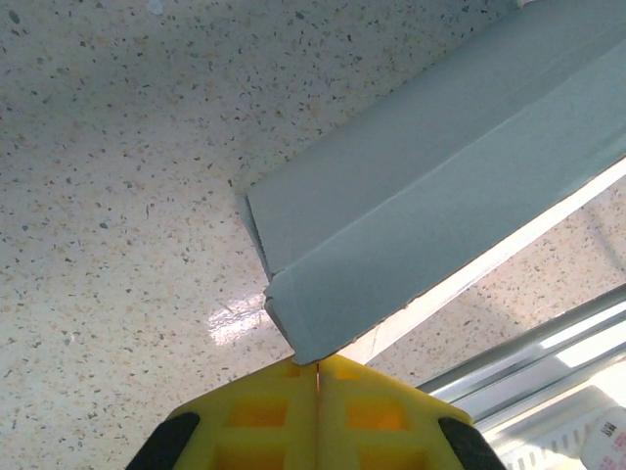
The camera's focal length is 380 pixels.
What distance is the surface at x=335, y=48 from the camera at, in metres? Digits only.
0.209
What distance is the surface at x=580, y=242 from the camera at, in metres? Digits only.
0.276
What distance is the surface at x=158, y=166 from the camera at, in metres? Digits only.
0.207
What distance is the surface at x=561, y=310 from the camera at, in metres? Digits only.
0.289
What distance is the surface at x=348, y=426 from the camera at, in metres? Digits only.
0.062
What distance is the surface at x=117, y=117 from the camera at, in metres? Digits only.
0.197
